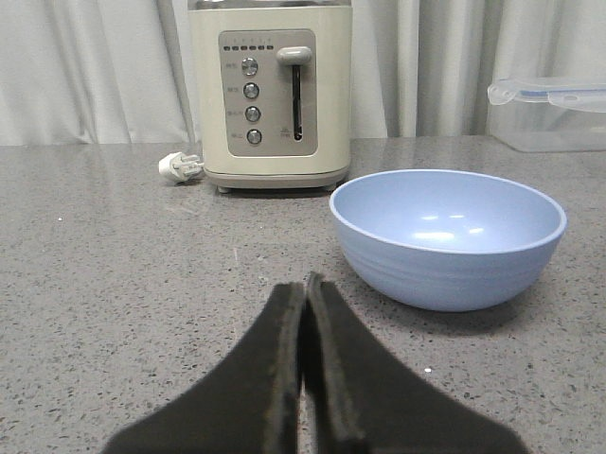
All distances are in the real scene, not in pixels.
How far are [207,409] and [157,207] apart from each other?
396 millimetres

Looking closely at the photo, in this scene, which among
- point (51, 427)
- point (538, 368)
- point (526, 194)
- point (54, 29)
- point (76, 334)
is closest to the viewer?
point (51, 427)

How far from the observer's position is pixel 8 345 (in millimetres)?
253

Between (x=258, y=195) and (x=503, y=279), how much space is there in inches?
10.87

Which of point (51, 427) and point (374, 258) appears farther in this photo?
point (374, 258)

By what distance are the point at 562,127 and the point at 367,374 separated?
58.8 centimetres

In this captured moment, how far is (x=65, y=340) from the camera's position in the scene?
257mm

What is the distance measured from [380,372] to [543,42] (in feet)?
2.373

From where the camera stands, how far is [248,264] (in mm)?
331

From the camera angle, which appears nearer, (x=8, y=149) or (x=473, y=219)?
(x=473, y=219)

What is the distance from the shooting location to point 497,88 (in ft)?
2.033

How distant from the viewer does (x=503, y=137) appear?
0.625m

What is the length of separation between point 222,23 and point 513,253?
11.69 inches

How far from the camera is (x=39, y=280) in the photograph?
1.045 ft

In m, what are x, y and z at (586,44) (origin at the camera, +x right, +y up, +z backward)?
(0.402, 0.229, -0.665)

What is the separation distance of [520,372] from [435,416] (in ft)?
0.622

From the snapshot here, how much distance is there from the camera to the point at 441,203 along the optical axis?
33.8 cm

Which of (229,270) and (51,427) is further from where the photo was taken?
(229,270)

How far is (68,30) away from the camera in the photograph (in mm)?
635

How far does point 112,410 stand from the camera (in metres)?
0.208

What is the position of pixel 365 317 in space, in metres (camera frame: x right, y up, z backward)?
(0.036, -0.064, -0.269)

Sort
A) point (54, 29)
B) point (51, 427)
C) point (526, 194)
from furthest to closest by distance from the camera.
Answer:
1. point (54, 29)
2. point (526, 194)
3. point (51, 427)

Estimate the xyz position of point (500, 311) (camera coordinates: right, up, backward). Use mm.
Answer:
(114, -61, -271)
